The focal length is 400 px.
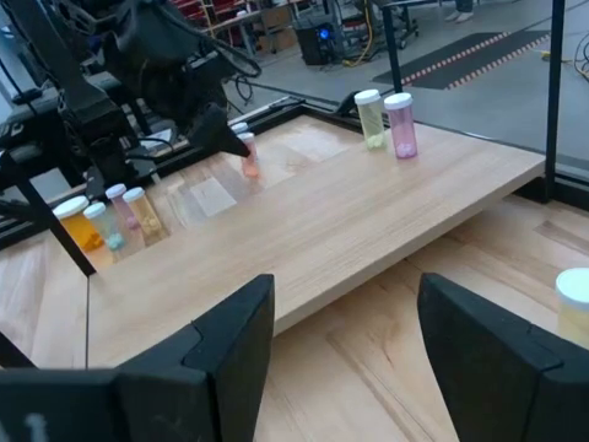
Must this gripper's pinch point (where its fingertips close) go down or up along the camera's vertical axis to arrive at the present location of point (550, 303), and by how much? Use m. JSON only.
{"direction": "down", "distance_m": 0.038}

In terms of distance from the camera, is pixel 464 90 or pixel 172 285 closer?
pixel 172 285

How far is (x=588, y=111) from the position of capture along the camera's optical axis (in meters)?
2.21

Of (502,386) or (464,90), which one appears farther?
(464,90)

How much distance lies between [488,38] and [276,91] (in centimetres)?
229.9

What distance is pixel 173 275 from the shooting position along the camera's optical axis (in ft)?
1.18

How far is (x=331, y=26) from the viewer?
194.46 inches

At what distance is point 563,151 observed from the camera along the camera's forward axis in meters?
1.95

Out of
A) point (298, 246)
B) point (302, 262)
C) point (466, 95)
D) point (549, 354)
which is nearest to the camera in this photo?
point (549, 354)

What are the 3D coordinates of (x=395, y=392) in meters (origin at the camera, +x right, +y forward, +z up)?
(0.064, 0.249, -0.109)

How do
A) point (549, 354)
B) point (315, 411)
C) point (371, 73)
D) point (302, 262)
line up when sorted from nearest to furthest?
point (549, 354), point (315, 411), point (302, 262), point (371, 73)

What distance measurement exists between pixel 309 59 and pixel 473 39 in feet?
6.53

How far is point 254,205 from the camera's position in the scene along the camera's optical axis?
42.6cm

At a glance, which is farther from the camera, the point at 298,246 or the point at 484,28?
the point at 484,28

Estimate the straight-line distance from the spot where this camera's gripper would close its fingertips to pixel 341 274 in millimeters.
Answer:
184

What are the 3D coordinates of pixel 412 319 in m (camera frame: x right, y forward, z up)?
(0.088, 0.292, -0.074)

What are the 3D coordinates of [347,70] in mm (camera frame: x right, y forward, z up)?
(604, 4455, 1691)

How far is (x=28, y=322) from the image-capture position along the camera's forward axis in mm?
457

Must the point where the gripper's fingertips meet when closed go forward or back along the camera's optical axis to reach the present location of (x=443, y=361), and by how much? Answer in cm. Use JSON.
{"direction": "back", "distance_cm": 2.2}

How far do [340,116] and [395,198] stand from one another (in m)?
0.36

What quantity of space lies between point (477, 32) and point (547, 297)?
4.92m

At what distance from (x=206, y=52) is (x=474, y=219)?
360mm

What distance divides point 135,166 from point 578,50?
3564mm

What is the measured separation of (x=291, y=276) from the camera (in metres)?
0.31

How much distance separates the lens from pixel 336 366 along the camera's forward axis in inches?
11.01

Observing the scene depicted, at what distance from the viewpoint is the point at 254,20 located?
17.391ft

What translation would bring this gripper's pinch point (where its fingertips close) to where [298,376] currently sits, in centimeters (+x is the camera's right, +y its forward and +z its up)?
(-1.3, 17.4, -9.2)
